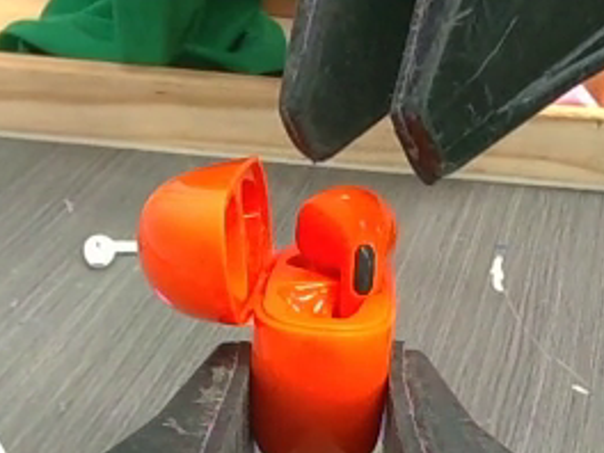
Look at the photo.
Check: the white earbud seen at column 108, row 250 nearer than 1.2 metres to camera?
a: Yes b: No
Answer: a
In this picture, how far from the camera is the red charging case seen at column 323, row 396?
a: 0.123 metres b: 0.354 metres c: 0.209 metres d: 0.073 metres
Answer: a
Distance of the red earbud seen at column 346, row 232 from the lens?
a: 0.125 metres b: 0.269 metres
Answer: a
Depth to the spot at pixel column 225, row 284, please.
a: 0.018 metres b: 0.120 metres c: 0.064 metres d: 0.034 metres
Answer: b
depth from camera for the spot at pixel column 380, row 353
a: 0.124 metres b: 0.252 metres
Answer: a
